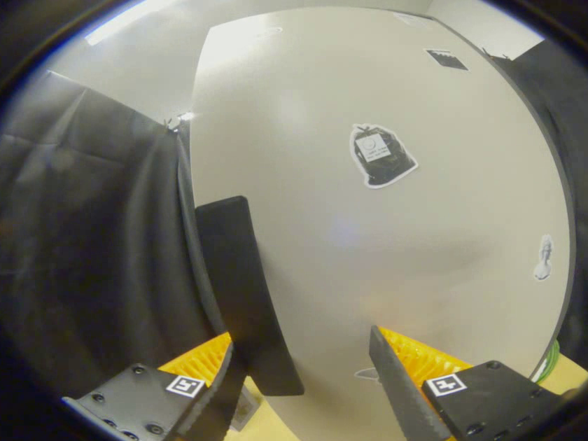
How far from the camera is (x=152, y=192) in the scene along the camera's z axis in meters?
0.691

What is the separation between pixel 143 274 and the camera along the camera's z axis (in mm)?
585

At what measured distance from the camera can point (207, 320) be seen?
0.753 m

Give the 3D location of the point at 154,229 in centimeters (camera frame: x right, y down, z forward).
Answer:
(-47.2, 2.2, 67.0)

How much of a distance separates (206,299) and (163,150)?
672mm

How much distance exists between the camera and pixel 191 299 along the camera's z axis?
2.385 feet

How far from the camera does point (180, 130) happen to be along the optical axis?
2.666 feet

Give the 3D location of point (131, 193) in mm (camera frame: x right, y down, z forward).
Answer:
(-528, -112, 604)

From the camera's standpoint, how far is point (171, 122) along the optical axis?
0.814 metres

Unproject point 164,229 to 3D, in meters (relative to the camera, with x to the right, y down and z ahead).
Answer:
(-0.455, 0.025, 0.710)

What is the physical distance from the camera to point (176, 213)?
0.782m

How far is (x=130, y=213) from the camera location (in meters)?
0.590

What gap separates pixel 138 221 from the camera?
2.025 feet

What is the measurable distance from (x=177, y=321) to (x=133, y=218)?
40.9 cm
